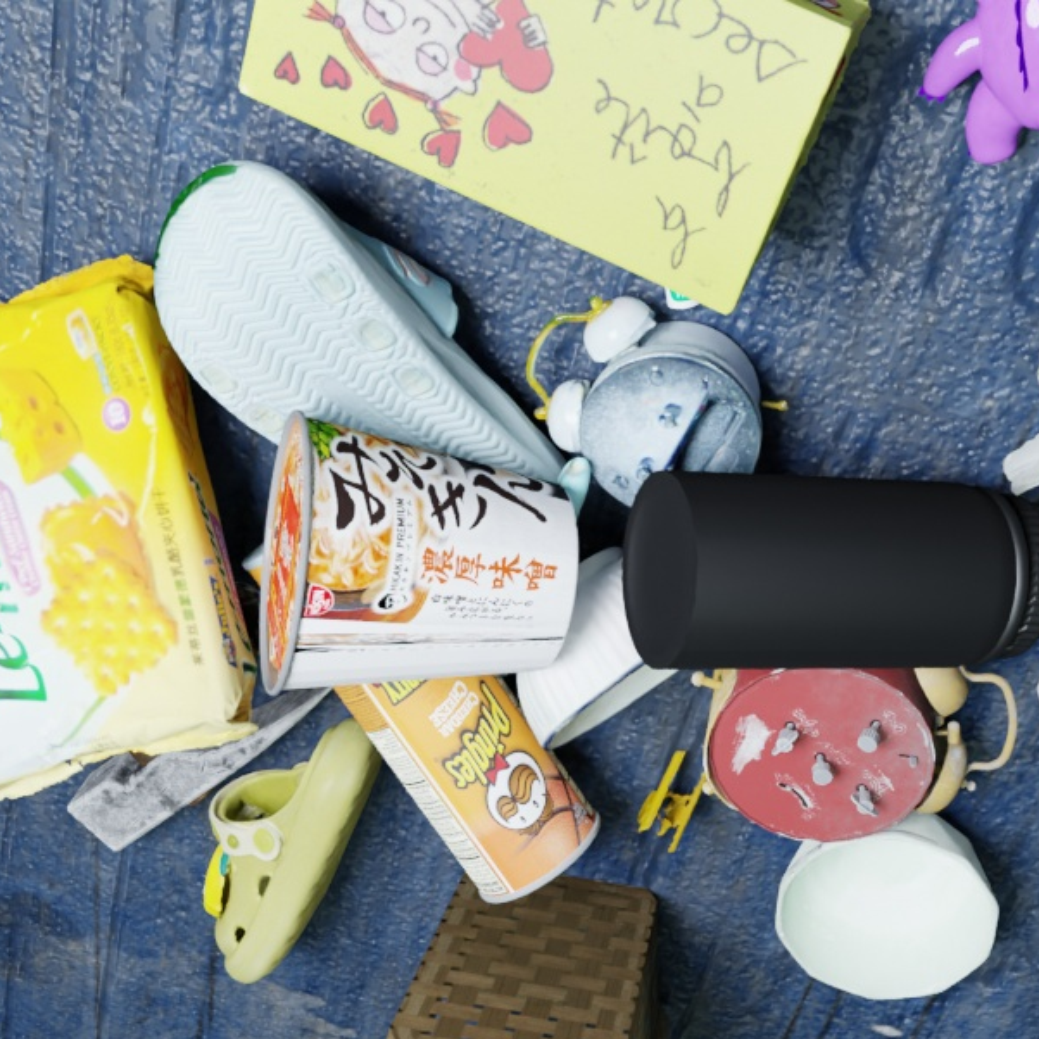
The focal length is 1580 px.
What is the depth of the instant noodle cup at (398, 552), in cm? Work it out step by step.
Edge pixels: (262, 552), (578, 552)
Real size across the line of sight: about 14.0 cm
Apparent size = 578 - 262 = 316 px
Depth = focal length * real size / apparent size = 1580 * 14.0 / 316 = 70.0 cm
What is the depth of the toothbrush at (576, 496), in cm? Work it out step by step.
Edge pixels: (578, 456), (548, 663)
Real size across the line of sight: about 10.3 cm
Apparent size = sqrt((578 - 548)^2 + (663 - 456)^2) = 209 px
Depth = focal length * real size / apparent size = 1580 * 10.3 / 209 = 77.9 cm
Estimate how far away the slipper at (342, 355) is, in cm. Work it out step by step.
Edge pixels: (161, 230), (580, 507)
Real size across the line of sight: about 23.3 cm
Apparent size = sqrt((580 - 161)^2 + (507 - 230)^2) = 502 px
Depth = focal length * real size / apparent size = 1580 * 23.3 / 502 = 73.3 cm
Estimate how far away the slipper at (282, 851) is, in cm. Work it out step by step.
Edge pixels: (352, 719), (236, 981)
Real size across the line of sight: about 16.2 cm
Apparent size = sqrt((352 - 236)^2 + (981 - 719)^2) = 287 px
Depth = focal length * real size / apparent size = 1580 * 16.2 / 287 = 89.2 cm
